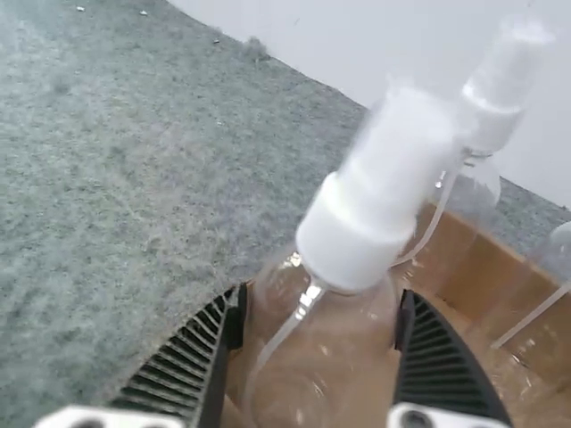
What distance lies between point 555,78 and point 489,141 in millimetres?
220

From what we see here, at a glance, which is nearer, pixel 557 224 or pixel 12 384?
pixel 12 384

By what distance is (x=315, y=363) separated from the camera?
10.4 centimetres

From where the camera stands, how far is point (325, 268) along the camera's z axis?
88mm

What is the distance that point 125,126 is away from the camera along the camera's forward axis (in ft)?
1.021

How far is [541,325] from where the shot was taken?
19.8cm

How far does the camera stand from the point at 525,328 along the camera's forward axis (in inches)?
8.05

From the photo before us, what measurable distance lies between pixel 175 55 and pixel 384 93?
217 millimetres

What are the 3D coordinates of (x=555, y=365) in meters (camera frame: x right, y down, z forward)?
(0.130, 0.075, 0.200)

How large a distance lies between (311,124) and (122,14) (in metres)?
0.280

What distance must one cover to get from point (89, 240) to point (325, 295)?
0.177 m

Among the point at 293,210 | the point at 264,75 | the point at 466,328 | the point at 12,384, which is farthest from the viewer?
the point at 264,75

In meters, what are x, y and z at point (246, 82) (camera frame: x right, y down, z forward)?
(-0.048, -0.133, 0.403)

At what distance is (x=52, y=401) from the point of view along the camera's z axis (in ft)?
0.535

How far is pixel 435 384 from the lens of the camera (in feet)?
0.271

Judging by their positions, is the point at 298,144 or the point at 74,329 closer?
the point at 74,329

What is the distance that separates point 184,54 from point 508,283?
1.226 ft

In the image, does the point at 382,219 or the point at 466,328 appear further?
the point at 466,328

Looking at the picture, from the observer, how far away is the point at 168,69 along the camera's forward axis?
39.3 cm

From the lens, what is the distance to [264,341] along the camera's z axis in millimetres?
105

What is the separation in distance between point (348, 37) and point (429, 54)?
0.274ft

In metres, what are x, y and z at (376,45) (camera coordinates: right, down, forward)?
(0.078, -0.160, 0.381)

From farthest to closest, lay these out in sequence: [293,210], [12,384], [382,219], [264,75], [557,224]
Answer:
[264,75], [557,224], [293,210], [12,384], [382,219]
